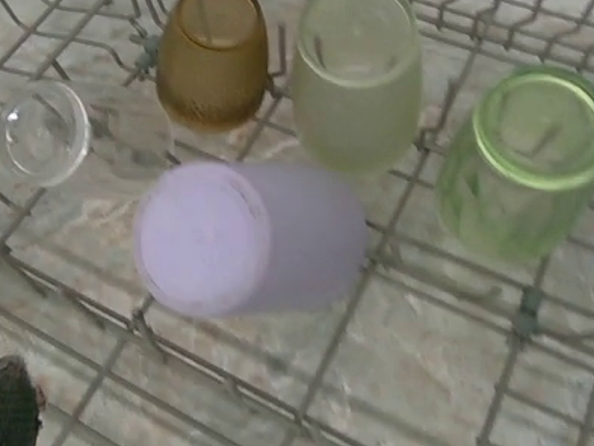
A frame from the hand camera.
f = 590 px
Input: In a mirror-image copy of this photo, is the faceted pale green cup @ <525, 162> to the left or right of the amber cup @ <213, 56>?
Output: left
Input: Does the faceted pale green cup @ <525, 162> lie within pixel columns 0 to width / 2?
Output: no
